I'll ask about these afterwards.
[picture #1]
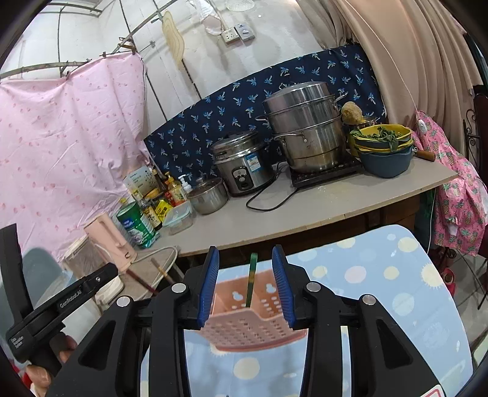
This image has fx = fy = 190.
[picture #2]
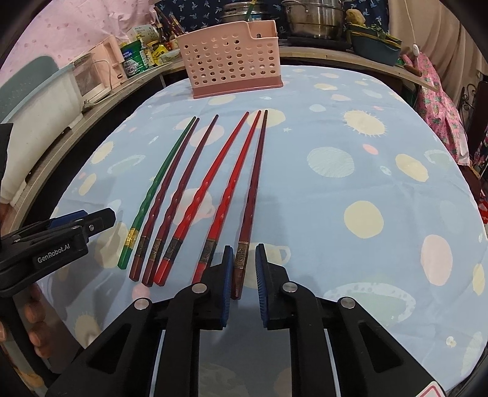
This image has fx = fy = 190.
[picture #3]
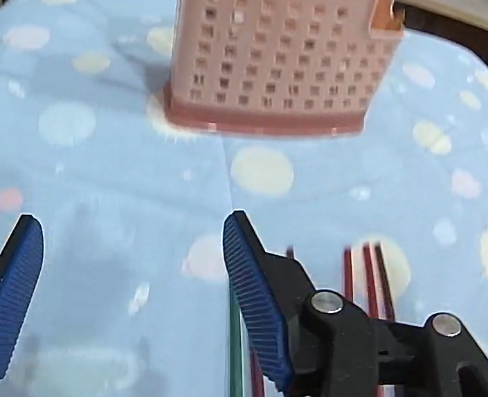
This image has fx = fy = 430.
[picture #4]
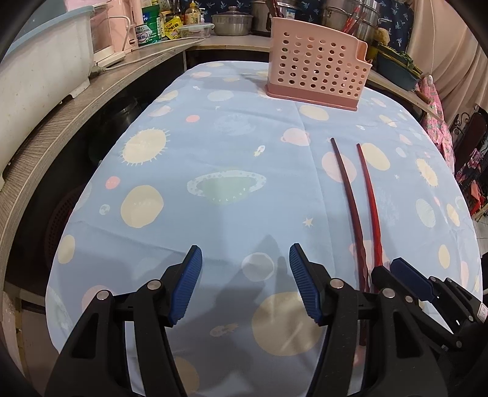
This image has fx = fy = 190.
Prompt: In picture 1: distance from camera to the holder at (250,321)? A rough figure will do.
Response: 23 cm

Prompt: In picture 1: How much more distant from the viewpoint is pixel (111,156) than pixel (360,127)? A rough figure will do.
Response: 21 cm

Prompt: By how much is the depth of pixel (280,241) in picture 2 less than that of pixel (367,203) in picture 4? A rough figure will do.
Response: 4 cm

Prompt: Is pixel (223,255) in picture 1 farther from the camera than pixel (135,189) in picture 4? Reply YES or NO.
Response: YES

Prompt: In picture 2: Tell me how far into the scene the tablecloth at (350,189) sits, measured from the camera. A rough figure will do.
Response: 15 cm

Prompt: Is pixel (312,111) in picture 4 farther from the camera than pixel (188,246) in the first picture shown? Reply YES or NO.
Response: NO

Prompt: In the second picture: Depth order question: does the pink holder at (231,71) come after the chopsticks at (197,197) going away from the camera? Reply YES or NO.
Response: YES

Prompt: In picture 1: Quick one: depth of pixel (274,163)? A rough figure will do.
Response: 108 cm

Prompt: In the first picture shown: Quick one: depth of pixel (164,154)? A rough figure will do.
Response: 114 cm

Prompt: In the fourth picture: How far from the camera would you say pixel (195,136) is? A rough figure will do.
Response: 22 cm

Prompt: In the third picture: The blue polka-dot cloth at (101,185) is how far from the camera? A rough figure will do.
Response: 29 cm

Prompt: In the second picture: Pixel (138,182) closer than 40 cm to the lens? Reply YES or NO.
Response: YES

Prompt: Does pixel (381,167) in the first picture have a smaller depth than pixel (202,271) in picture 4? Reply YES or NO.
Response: NO

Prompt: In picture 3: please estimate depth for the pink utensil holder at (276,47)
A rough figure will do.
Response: 29 cm

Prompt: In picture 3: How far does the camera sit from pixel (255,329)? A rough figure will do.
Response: 10 cm

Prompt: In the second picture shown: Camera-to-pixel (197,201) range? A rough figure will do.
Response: 16 cm

